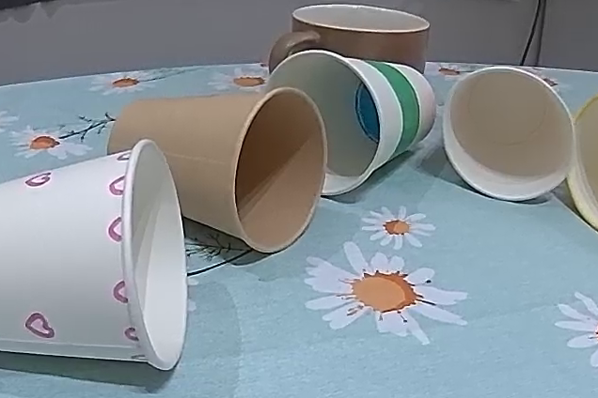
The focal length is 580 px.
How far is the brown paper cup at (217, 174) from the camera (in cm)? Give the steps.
True span ≈ 5.6 cm
Edge pixels: (212, 96), (222, 231)
Apparent span = √((222 − 212)² + (231 − 96)²) = 135 px
Distance from the camera = focal length × true span ÷ apparent span = 580 × 5.6 ÷ 135 = 24.1 cm
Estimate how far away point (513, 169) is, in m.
0.300
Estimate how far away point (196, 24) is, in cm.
96.8
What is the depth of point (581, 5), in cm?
90.9
